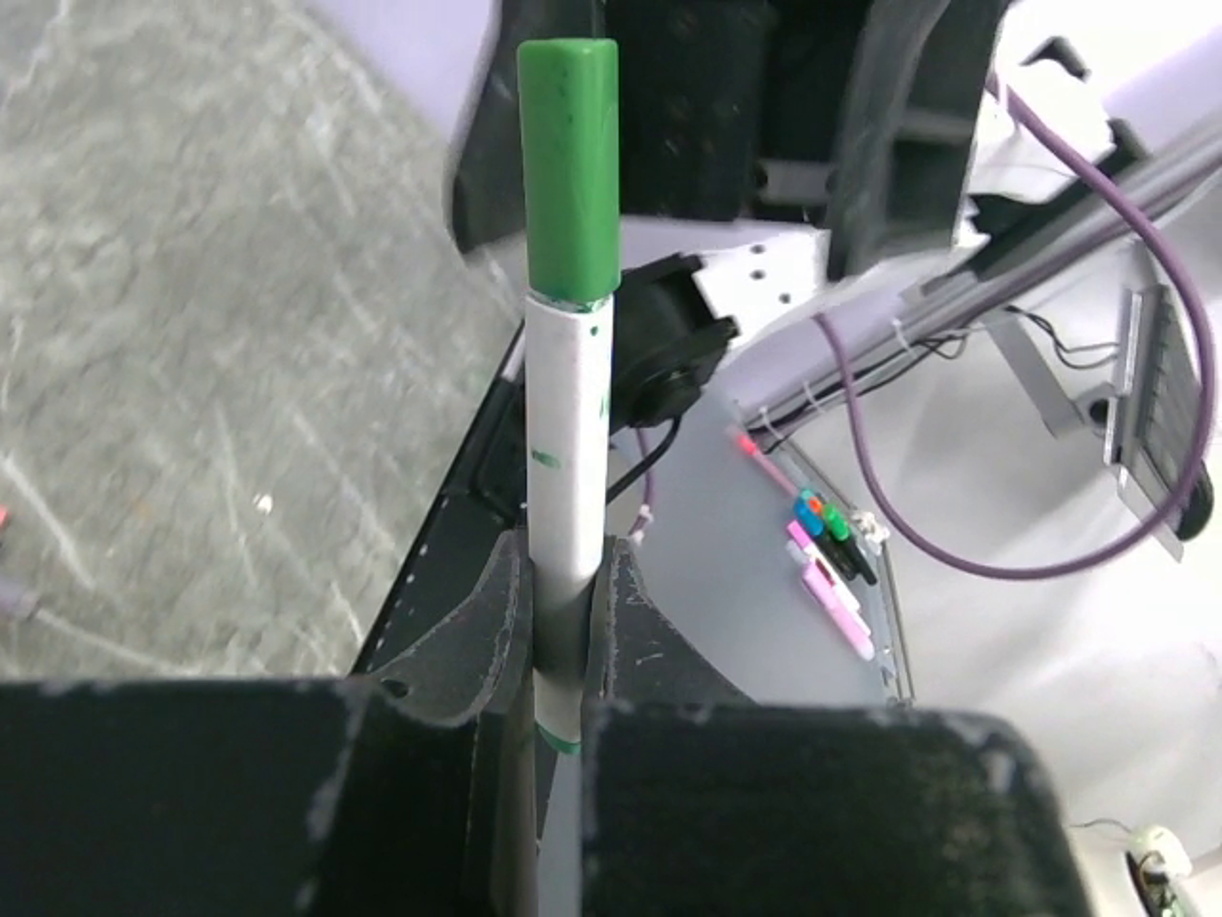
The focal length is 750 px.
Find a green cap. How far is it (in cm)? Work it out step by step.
Location: (566, 75)
Opposite edges: (567, 39), (570, 300)
Apparent size = √((570 - 567)² + (300 - 39)²) = 261 px
Physical size ≈ 3.0 cm
Distance = focal length · physical size / apparent size = 750 · 3.0 / 261 = 8.6 cm
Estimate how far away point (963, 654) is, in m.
1.148
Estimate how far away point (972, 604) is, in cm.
109.3
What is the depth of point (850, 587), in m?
0.802
